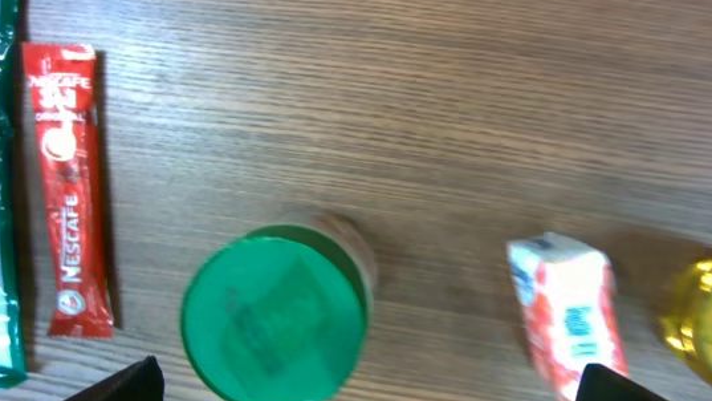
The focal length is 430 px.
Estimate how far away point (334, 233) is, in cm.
18.3
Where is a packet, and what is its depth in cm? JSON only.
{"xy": [57, 65], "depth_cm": 21.5}
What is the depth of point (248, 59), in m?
0.22
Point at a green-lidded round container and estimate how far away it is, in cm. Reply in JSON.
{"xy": [277, 299], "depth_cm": 14.3}
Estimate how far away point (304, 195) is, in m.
0.23
